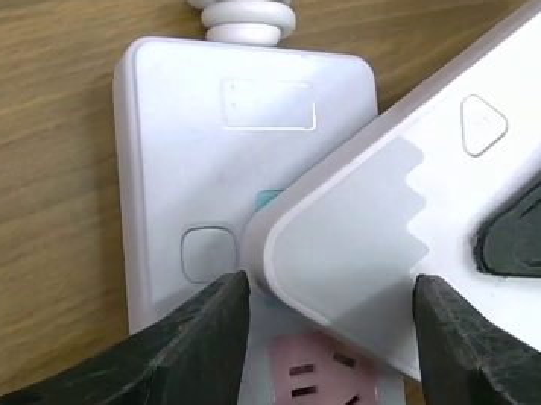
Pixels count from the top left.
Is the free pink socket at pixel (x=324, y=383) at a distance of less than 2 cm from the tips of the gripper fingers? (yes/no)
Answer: No
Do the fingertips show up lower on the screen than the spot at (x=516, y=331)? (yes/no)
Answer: No
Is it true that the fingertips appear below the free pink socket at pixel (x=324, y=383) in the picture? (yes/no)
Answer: No
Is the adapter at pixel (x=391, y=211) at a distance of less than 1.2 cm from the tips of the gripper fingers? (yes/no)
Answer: No
